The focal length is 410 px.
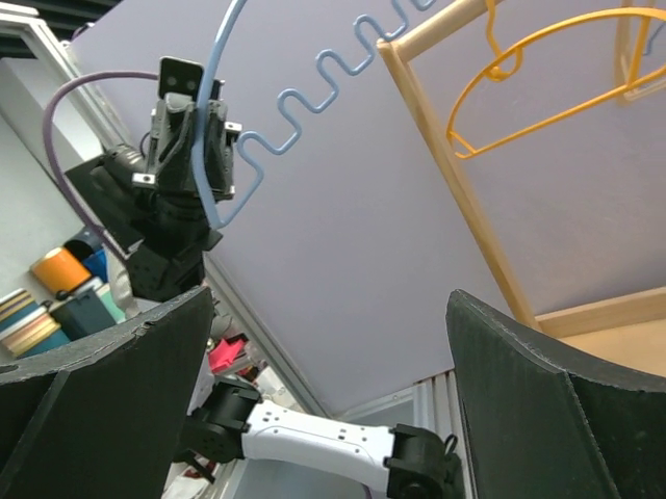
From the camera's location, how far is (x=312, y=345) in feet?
2.739

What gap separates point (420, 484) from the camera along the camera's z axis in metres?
0.487

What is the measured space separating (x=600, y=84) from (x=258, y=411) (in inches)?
26.45

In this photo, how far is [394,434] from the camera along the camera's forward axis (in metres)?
0.531

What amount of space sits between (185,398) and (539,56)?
658 mm

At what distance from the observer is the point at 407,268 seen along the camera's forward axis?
0.747m

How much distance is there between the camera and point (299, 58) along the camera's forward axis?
2.125 ft

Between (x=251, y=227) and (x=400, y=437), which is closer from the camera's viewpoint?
(x=400, y=437)

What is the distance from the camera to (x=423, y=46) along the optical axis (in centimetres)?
47.7

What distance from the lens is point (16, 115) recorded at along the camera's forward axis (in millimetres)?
3090

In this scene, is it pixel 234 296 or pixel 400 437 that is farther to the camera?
pixel 234 296

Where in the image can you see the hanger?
(199, 135)

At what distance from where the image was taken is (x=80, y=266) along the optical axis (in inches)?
112.85

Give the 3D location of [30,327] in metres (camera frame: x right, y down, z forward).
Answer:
(-1.777, 0.463, 2.319)

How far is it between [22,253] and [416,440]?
318.2 cm

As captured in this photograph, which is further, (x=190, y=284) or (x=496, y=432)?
(x=190, y=284)

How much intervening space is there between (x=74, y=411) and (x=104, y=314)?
3080mm

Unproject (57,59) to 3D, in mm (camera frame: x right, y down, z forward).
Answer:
(-469, -311, 670)
